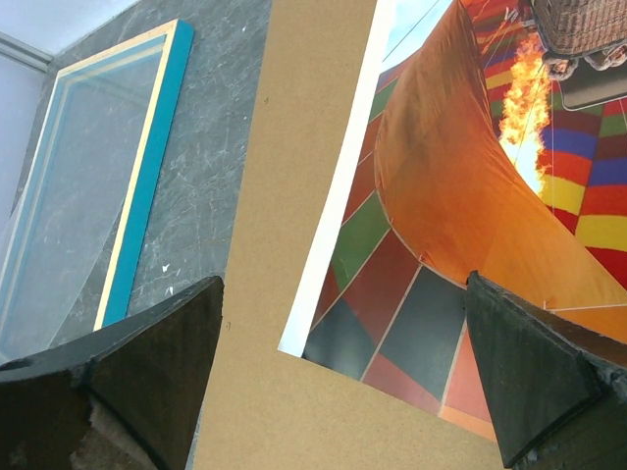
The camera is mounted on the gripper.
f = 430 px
Input: For the log: distance between the spot at pixel (575, 194) and the spot at pixel (337, 224)? Answer in m. Round it.
Output: about 0.14 m
Input: Compute the norm of the vector from the spot at pixel (219, 128) to the spot at pixel (216, 246). Answer in m. Round it.
Output: about 0.11 m
Input: Distance of the spot at pixel (232, 32) from the lens? Answer in m. Round it.
Output: about 0.41 m
Input: Find which of the spot at pixel (575, 194) and the spot at pixel (312, 453) lies farther from the camera.
Output: the spot at pixel (312, 453)
